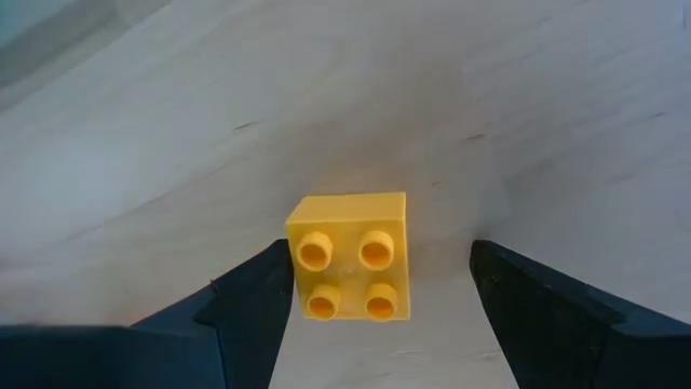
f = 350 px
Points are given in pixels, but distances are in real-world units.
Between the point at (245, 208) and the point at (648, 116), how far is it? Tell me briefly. About 11.4 centimeters apart.
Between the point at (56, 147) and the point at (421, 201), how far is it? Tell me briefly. About 12.2 centimeters apart.
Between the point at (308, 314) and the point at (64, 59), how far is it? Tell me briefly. About 10.6 centimeters apart.
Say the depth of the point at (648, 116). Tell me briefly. About 8.6 centimeters from the camera.
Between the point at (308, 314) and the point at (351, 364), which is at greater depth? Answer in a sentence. That's the point at (351, 364).
